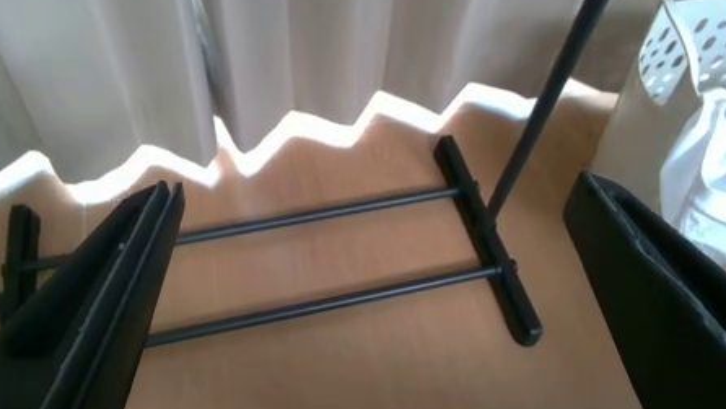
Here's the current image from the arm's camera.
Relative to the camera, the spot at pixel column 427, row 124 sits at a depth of 108.1 centimetres.
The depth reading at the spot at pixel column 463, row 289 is 88.1 centimetres.
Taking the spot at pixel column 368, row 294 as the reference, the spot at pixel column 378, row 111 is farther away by 23.9 centimetres.
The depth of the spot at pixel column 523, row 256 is 92.7 centimetres.
